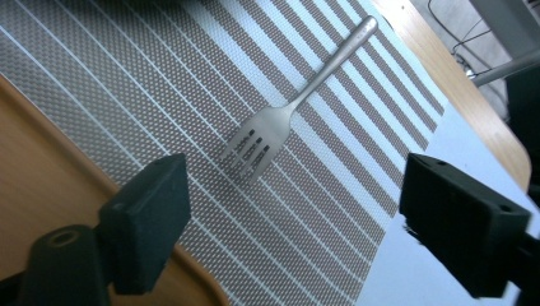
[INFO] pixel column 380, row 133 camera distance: 8 inches
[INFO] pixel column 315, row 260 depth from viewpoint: 6 inches
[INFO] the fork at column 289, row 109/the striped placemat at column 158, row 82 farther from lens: the fork
